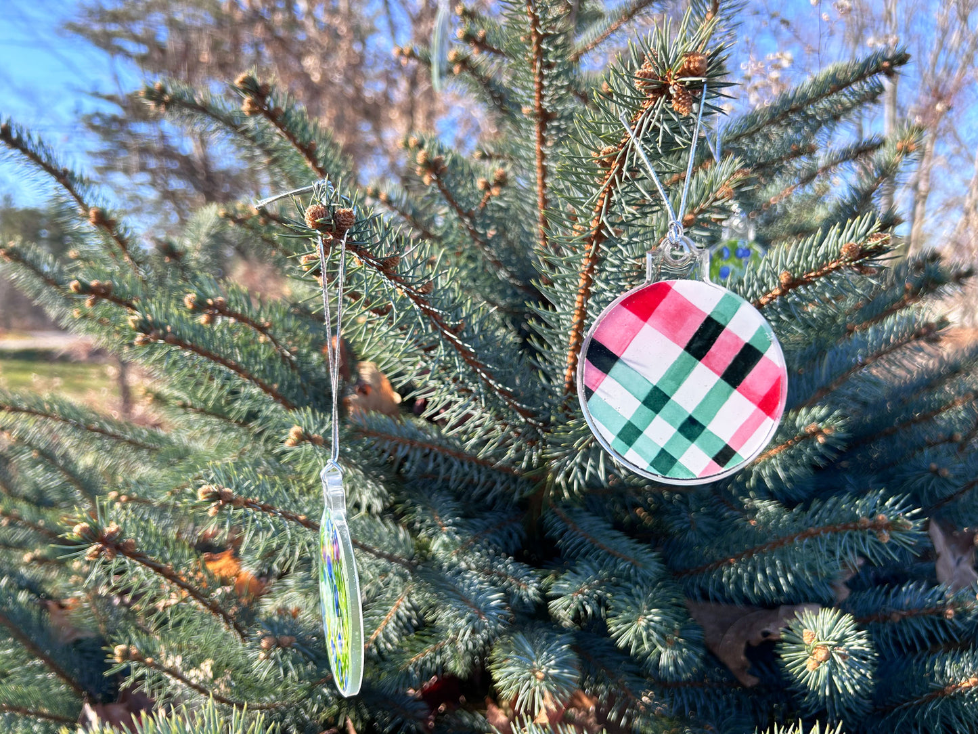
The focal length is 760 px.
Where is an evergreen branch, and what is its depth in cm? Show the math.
Pixel: (595, 246)
Edges: (564, 391), (648, 97)
Apparent size = sqrt((648 - 564)**2 + (391 - 97)**2) = 306 px
Real size ~ 11.6 cm
Depth = focal length * real size / apparent size = 760 * 11.6 / 306 = 28.8 cm
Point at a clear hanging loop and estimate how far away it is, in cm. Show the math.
Pixel: (675, 217)
Edges: (677, 261), (704, 82)
Apparent size = sqrt((704 - 677)**2 + (261 - 82)**2) = 181 px
Real size ~ 6.6 cm
Depth = focal length * real size / apparent size = 760 * 6.6 / 181 = 27.7 cm
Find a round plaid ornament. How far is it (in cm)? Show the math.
Pixel: (683, 382)
Edges: (589, 333), (775, 428)
Apparent size = sqrt((775 - 589)**2 + (428 - 333)**2) = 209 px
Real size ~ 7.9 cm
Depth = focal length * real size / apparent size = 760 * 7.9 / 209 = 28.7 cm
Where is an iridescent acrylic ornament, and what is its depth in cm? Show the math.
Pixel: (340, 586)
Edges: (331, 461), (348, 694)
Apparent size = sqrt((348 - 331)**2 + (694 - 461)**2) = 234 px
Real size ~ 8.5 cm
Depth = focal length * real size / apparent size = 760 * 8.5 / 234 = 27.6 cm
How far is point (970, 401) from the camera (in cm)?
43.6
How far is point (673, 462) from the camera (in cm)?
29.1
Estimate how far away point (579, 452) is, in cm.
32.6
